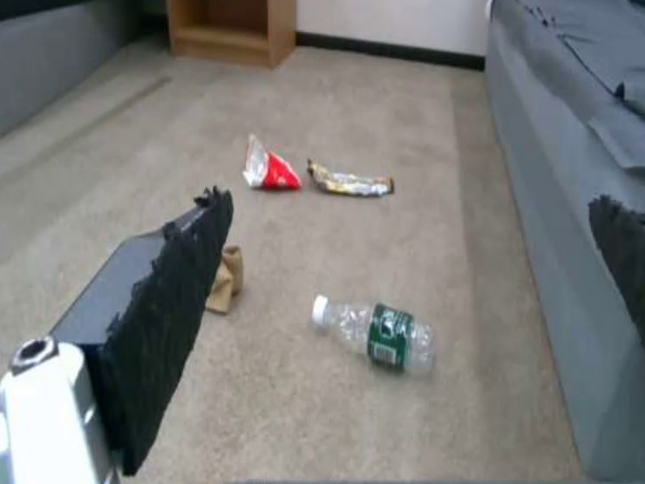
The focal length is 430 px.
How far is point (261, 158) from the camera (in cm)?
94.0
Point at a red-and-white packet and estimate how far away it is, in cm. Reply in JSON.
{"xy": [268, 170], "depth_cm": 92.1}
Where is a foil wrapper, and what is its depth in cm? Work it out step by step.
Pixel: (329, 181)
Edges: (309, 174), (393, 192)
Size in the image = √((393 − 309)² + (192 − 174)²) = 86 px
True size ≈ 19.1 cm
Distance = focal length × true size ÷ size in the image = 430 × 19.1 ÷ 86 = 95.5 cm
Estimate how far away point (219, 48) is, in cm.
157.7
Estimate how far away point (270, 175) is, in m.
0.920
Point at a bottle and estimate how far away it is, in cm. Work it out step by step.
Pixel: (381, 331)
Edges: (313, 311), (433, 351)
Size in the image = √((433 − 313)² + (351 − 311)²) = 126 px
True size ≈ 17.9 cm
Distance = focal length × true size ÷ size in the image = 430 × 17.9 ÷ 126 = 61.1 cm
